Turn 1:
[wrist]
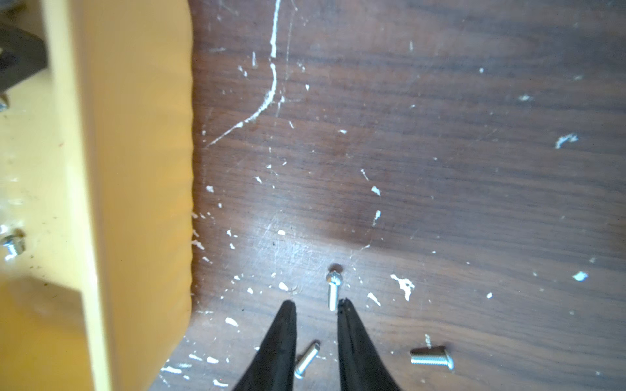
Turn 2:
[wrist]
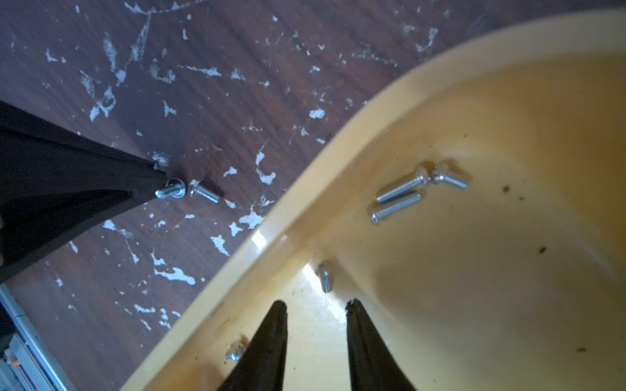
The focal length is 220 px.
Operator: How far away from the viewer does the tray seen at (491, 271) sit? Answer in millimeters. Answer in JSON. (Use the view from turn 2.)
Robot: {"value_mm": 96}
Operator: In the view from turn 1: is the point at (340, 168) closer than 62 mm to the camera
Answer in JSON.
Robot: {"value": false}
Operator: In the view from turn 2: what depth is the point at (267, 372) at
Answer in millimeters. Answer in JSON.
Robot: {"value_mm": 69}
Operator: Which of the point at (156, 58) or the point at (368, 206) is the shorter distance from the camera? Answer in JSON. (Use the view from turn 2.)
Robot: {"value": "point at (368, 206)"}
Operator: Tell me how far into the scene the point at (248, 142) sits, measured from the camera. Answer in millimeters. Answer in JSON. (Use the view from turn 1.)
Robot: {"value_mm": 122}
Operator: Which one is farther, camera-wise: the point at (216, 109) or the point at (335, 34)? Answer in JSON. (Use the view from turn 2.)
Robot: {"value": "point at (216, 109)"}
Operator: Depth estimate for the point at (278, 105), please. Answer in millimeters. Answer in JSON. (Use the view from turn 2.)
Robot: {"value_mm": 115}
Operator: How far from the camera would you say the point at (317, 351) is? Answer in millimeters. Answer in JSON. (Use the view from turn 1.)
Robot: {"value_mm": 148}
